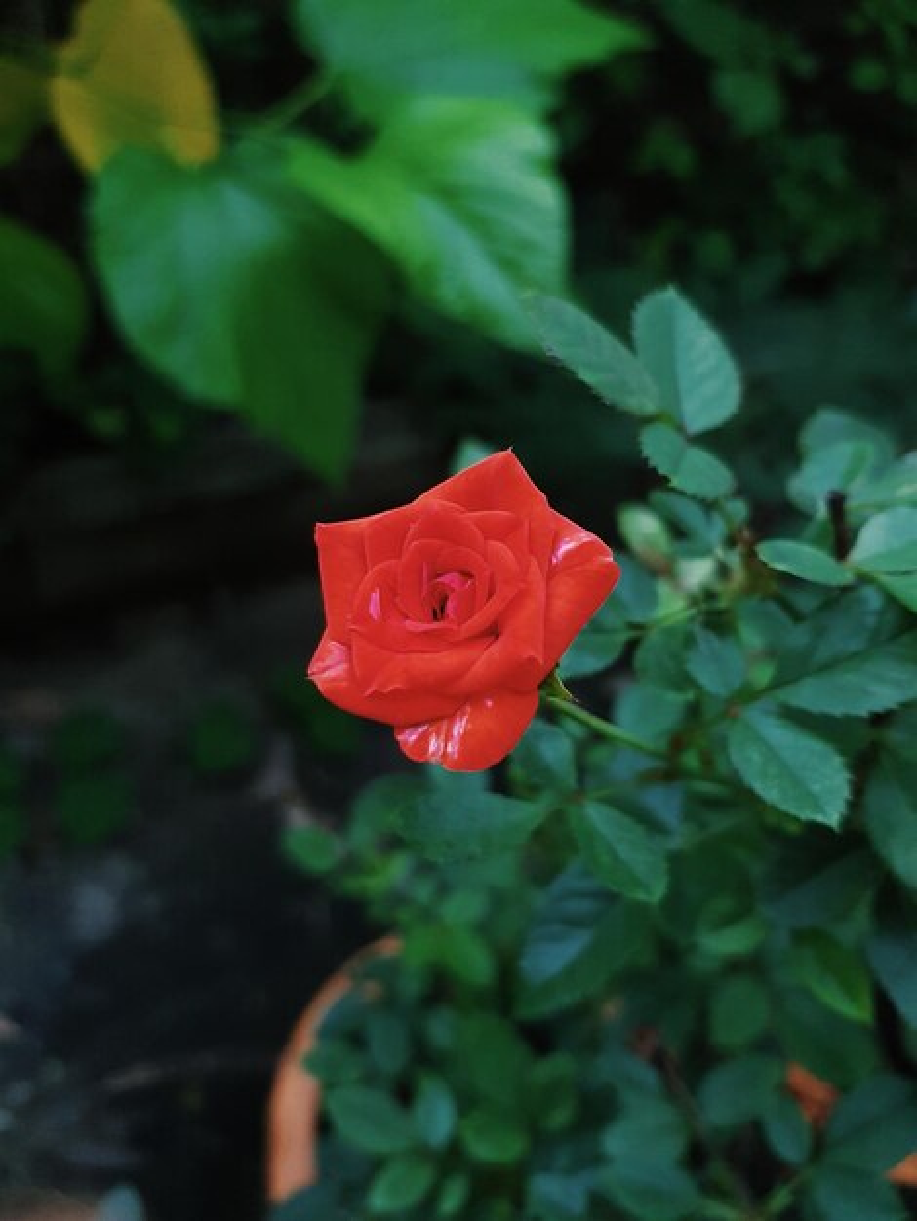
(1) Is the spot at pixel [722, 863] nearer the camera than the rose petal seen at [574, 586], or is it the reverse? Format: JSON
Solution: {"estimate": "rose petal seen at [574, 586]"}
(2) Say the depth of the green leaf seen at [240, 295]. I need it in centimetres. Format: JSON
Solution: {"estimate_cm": 71.6}
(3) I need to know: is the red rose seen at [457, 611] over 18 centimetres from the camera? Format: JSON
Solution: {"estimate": true}
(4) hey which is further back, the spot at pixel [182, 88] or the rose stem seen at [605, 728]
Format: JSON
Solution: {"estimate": "spot at pixel [182, 88]"}
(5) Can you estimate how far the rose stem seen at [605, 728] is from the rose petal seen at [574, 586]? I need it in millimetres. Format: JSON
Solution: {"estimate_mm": 59}
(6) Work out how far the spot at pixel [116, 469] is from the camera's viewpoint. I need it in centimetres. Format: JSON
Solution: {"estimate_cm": 94.4}
